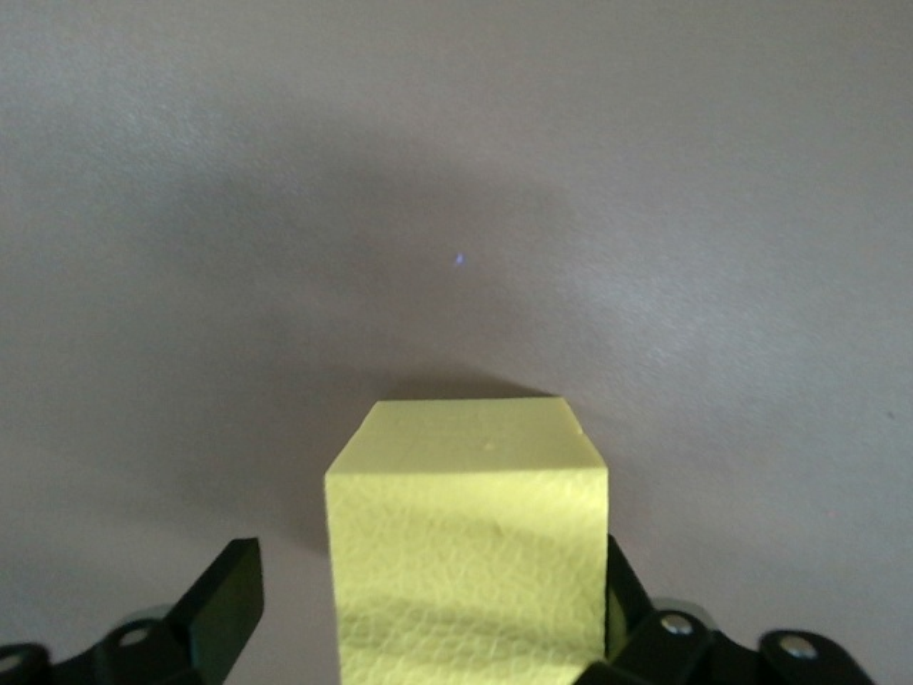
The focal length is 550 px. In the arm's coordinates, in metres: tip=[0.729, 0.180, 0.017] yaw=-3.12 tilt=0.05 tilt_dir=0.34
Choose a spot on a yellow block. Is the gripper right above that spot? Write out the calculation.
Yellow block: at (467, 505)
Spot straight below the gripper: (423, 545)
Error right in the picture ≈ 0.015 m
Error up in the picture ≈ 0.033 m
Picture right, in the arm's axes = (cos(yaw), sin(yaw)) = (cos(-3.12), sin(-3.12)) = (-1.000, -0.022)
Picture up, in the arm's axes = (-sin(yaw), cos(yaw)) = (0.022, -1.000)
Move = error right × picture right + error up × picture up = 0.015 × (-1.000, -0.022) + 0.033 × (0.022, -1.000) = (-0.014, -0.033) m
Goal = tip + move = (0.729, 0.180) + (-0.014, -0.033) = (0.715, 0.147) m
Length of the move = √((-0.014)² + (-0.033)²) = 0.036 m
Lined up (within 0.02 m)? 0.036 ≥ 0.02, so no
